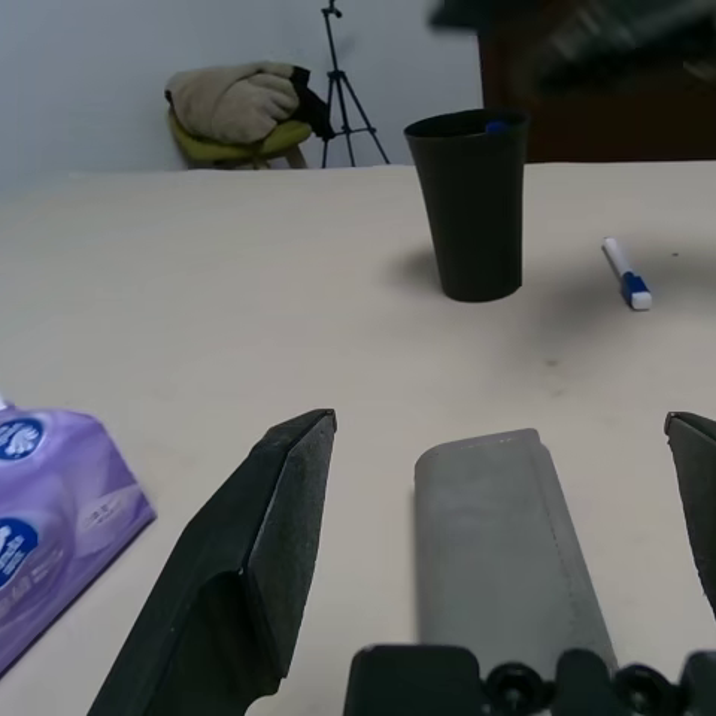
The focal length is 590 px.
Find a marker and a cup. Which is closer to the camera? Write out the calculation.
Marker: at (624, 272), depth ≈ 41.0 cm
Cup: at (470, 202), depth ≈ 37.0 cm
Depths: 37.0 < 41.0
Closer: cup
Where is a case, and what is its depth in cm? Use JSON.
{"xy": [503, 539], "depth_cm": 20.4}
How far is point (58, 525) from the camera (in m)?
0.228
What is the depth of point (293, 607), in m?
0.090
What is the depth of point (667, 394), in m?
0.302
